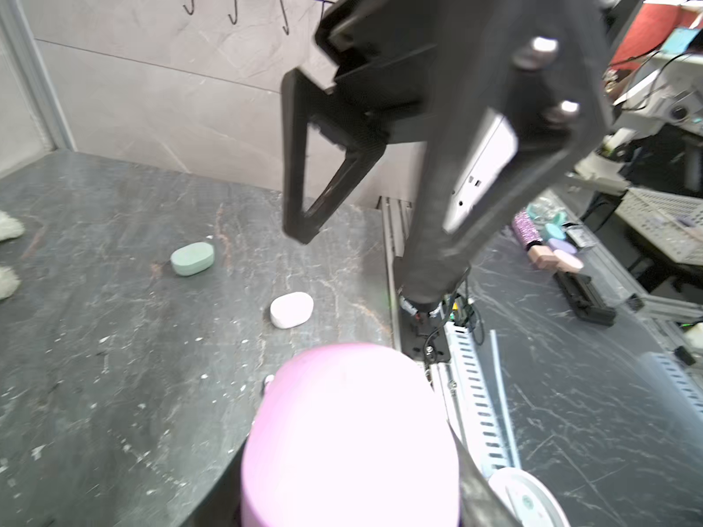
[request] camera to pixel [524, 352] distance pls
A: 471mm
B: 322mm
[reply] A
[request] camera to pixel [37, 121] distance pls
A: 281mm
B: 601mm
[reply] B
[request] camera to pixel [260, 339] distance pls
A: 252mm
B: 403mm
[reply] B
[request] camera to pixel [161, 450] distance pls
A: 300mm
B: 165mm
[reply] A
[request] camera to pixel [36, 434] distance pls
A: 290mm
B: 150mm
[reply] A
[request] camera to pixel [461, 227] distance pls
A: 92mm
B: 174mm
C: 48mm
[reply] A
